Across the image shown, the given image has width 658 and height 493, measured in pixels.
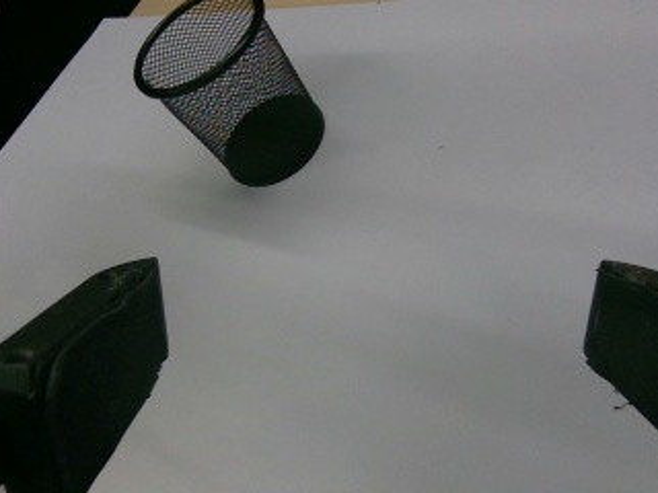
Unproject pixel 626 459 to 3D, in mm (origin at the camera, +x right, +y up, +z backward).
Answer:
(117, -84, -173)

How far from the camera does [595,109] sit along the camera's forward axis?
0.244m

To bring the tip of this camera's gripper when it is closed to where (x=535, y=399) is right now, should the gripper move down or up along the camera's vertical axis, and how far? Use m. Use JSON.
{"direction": "down", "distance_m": 0.059}

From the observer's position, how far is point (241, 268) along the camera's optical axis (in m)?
0.295

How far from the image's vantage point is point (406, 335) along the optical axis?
0.757ft

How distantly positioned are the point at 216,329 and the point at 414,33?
254 millimetres

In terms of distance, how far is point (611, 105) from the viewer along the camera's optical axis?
24.2 centimetres

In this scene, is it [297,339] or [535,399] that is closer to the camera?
[535,399]

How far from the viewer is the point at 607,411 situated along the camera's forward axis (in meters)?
0.182

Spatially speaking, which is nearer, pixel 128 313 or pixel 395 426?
pixel 128 313

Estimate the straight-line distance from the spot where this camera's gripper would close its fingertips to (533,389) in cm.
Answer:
12.9

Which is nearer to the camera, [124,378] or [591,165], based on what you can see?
[124,378]

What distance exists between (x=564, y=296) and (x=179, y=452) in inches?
8.72

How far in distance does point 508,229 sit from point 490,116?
0.079 m

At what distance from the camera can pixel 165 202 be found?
35.7cm

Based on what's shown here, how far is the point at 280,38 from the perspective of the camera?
39.7 cm

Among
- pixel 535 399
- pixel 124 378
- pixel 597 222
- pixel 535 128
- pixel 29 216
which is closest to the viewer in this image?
pixel 124 378

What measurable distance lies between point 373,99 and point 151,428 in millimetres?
259

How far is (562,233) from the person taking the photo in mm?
222

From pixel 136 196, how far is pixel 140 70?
13.2 cm

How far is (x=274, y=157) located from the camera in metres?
0.299

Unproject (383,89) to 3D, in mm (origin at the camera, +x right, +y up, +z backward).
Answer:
(39, 112, -316)

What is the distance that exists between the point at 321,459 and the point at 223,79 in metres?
0.205

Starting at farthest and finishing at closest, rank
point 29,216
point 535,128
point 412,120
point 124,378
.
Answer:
point 29,216 > point 412,120 > point 535,128 > point 124,378

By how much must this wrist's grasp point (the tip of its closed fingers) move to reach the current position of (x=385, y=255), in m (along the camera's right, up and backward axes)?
(0.022, 0.003, -0.144)

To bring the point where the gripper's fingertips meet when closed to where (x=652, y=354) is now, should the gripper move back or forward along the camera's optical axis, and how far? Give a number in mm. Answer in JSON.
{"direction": "back", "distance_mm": 38}

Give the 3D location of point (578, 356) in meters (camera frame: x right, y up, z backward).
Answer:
(0.111, -0.049, -0.195)
